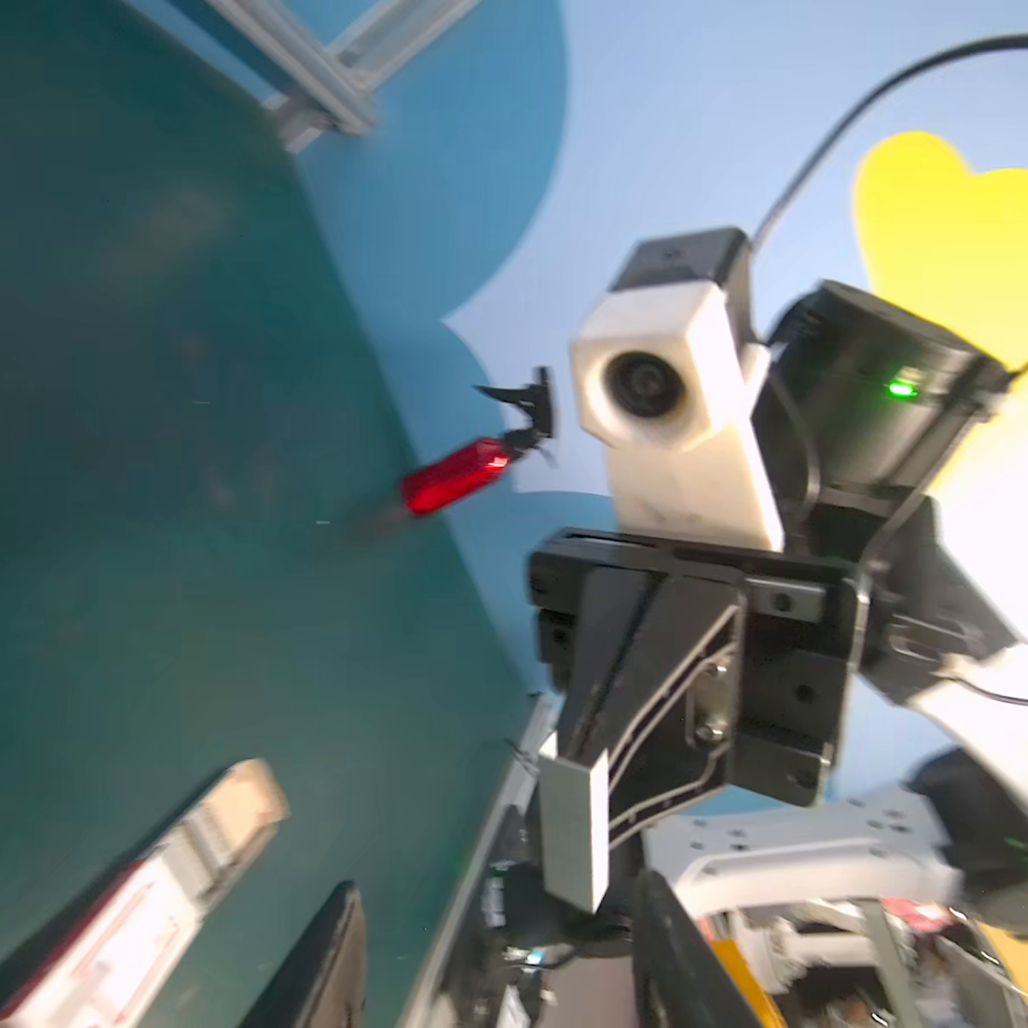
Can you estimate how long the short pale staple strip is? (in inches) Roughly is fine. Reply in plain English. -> 1 inch, roughly.
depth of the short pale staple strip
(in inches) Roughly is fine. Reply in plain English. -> Around 5 inches.
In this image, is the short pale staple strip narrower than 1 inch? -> Yes
